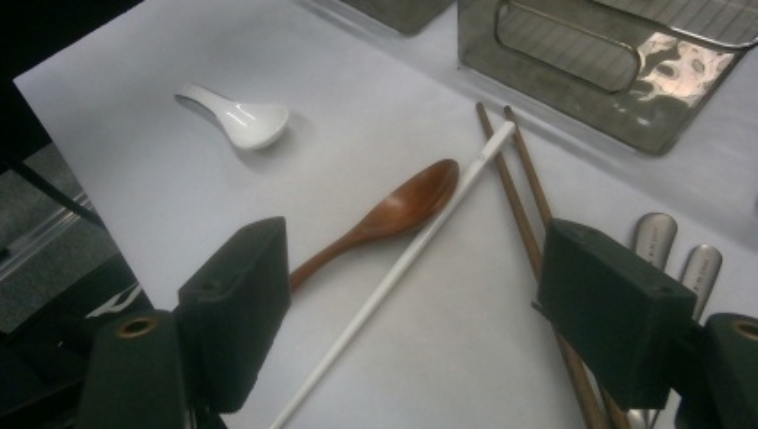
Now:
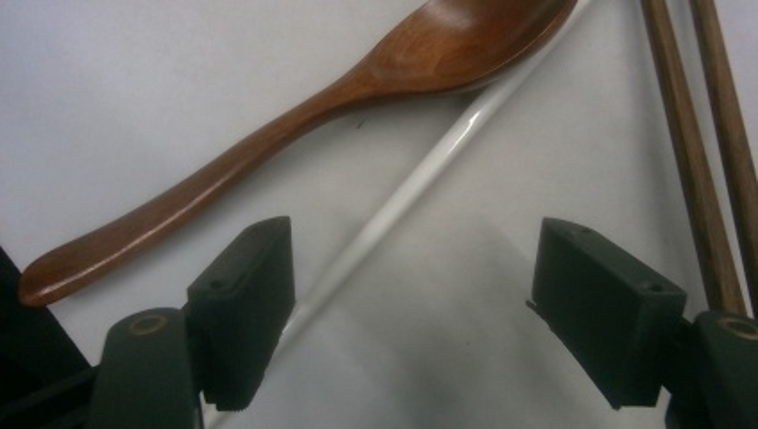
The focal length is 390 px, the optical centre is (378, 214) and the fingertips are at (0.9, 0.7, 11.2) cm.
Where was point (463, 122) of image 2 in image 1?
[411, 248]
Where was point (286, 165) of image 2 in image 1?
[321, 281]
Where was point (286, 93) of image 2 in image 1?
[321, 244]
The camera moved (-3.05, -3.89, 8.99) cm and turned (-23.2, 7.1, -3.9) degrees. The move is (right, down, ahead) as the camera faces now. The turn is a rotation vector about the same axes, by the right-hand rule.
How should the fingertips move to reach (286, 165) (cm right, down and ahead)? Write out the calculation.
In image 1: (321, 281)
Lens distortion: small
Corrected for the turn = (321, 281) rotated by (23.2, -7.1, 3.9) degrees = (269, 114)
Parallax in y = 114 - 165 = -51 px
Pixels from centre = 114 - 214 = -100 px
Depth = (focal length * move down - pixels from centre * move ahead) / parallax = (390 * (-3.89) - (-100) * 8.99) / (-51) = (-1517.1 - (-899)) / (-51) = -618.1 / (-51) = 12.1 cm
Right of the camera = (x - centre x) * depth / focal length = (286 - 378) * 12.1 / 390 = -2.9 cm
Down from the camera = (y - centre y) * depth / focal length = (165 - 214) * 12.1 / 390 = -1.5 cm
From the fingertips = (right, down, depth) - fingertips = (-2.9, -1.5, 12.1) - (0.9, 0.7, 11.2) = (-3.8, -2.2, 0.9) cm
Between the fingers? no
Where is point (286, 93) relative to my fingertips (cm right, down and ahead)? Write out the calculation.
In image 1: (321, 244)
Lens distortion: small
Corrected for the turn = (321, 244) rotated by (23.2, -7.1, 3.9) degrees = (269, 73)
Parallax in y = 73 - 93 = -20 px
Pixels from centre = 73 - 214 = -141 px
Depth = (focal length * move down - pixels from centre * move ahead) / parallax = (390 * (-3.89) - (-141) * 8.99) / (-20) = (-1517.1 - (-1267.59)) / (-20) = -249.51 / (-20) = 12.5 cm
Right of the camera = (x - centre x) * depth / focal length = (286 - 378) * 12.5 / 390 = -2.9 cm
Down from the camera = (y - centre y) * depth / focal length = (93 - 214) * 12.5 / 390 = -3.9 cm
From the fingertips = (right, down, depth) - fingertips = (-2.9, -3.9, 12.5) - (0.9, 0.7, 11.2) = (-3.8, -4.6, 1.3) cm
Between the fingers? no
